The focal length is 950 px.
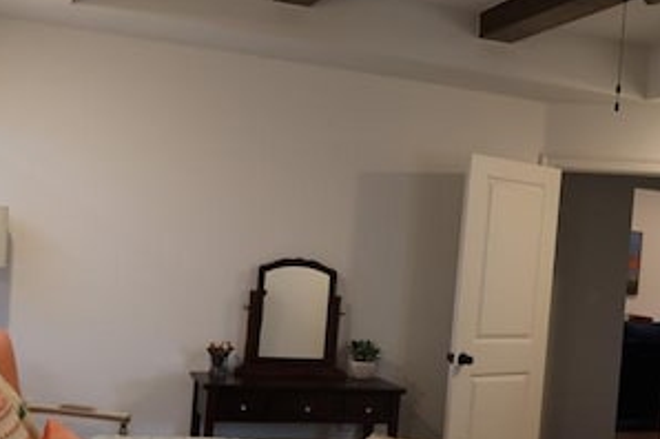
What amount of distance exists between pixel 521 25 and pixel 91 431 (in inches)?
110

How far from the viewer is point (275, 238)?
4.99 meters

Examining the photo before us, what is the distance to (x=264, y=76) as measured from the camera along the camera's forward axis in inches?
195

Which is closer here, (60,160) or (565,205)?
(60,160)

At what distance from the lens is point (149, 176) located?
15.8 feet

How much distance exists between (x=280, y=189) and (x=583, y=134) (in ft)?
5.69

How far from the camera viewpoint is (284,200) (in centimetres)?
500

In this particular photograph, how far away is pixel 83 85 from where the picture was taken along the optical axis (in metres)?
4.73

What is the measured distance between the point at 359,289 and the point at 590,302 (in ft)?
6.57

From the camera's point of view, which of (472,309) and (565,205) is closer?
(472,309)

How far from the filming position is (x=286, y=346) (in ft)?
16.1

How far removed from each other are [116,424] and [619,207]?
3583mm

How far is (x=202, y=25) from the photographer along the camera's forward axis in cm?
438

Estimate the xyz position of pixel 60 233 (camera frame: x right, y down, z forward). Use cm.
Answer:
(-126, 7, 472)

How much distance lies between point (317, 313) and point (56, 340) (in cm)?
126

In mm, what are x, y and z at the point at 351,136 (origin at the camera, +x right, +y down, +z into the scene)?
(118, -440, 5098)

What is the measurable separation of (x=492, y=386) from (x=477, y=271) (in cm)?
63

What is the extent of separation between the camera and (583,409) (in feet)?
20.6

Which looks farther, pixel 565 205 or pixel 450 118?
pixel 565 205

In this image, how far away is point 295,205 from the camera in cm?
502

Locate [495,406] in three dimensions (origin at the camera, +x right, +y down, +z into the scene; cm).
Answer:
(88, 100, 498)
